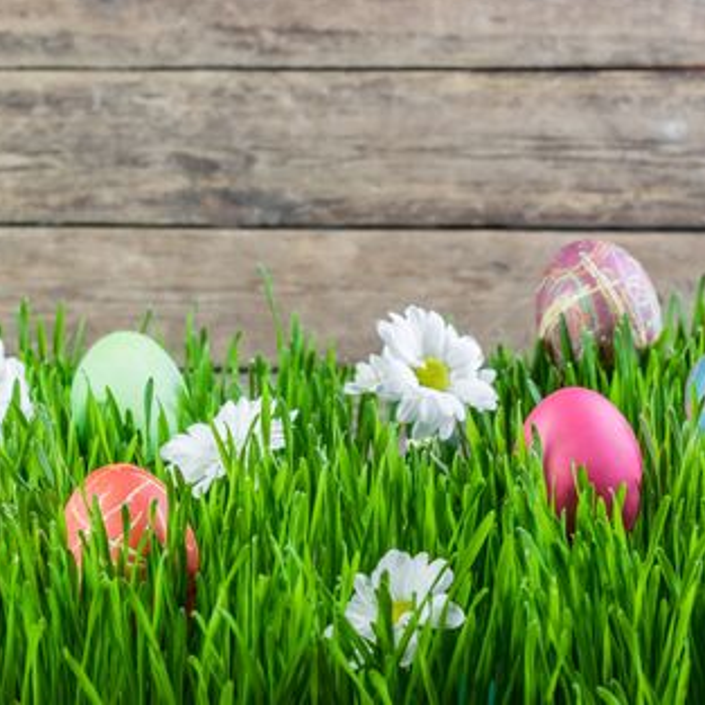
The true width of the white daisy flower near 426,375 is 52mm.
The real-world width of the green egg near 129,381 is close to 45mm.
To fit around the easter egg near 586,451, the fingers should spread 36mm.
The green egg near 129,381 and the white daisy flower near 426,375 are 120mm apart.
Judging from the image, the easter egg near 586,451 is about 55mm long.
